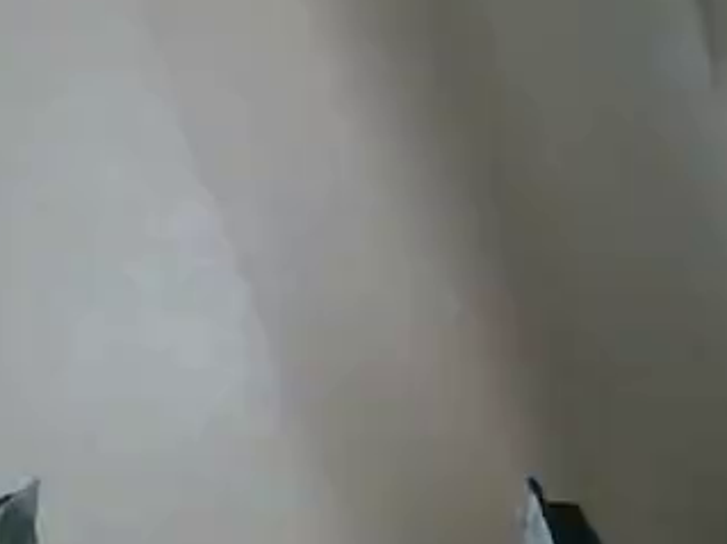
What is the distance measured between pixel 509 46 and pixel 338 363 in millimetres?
214

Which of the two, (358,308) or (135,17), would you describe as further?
(358,308)

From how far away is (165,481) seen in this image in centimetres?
56.4

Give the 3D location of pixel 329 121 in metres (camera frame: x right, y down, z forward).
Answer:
(-0.020, -0.086, 0.501)

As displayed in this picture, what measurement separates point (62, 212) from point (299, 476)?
223 mm

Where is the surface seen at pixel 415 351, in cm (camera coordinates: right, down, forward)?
(3.2, 4.9, 55.1)

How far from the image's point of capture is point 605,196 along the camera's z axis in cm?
53.1

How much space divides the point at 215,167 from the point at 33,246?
11.7cm

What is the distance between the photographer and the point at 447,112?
50.6cm

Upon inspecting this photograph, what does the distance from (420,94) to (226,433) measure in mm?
241

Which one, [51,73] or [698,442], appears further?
[698,442]

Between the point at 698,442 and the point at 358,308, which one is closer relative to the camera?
the point at 358,308

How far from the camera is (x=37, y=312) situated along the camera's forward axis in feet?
1.71

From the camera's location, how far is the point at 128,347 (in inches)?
20.94

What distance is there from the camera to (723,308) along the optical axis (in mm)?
562

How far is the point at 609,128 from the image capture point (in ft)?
1.70

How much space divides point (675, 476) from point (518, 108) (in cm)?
27.3

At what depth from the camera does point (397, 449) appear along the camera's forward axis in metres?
0.57

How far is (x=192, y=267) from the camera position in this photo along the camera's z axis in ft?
1.71

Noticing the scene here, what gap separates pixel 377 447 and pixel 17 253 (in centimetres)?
25.1

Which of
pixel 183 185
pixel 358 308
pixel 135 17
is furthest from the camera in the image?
pixel 358 308

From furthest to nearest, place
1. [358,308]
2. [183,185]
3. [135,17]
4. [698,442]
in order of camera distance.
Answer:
[698,442] → [358,308] → [183,185] → [135,17]

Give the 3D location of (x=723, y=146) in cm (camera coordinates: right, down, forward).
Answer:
(21.3, -7.5, 52.8)
